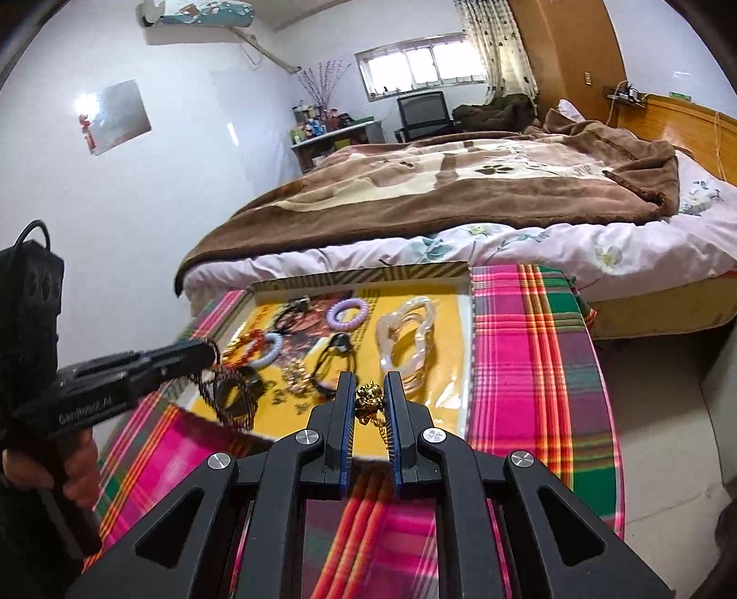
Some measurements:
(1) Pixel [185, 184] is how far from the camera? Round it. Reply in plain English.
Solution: Approximately 4 feet.
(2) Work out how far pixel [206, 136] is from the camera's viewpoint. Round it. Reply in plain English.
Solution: Close to 5 feet.
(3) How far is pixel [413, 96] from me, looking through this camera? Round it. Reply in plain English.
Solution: 7 feet, roughly.
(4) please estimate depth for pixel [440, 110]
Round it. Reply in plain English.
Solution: 7 feet.
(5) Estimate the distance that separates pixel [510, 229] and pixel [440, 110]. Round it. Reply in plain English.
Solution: Roughly 7 feet in a straight line.
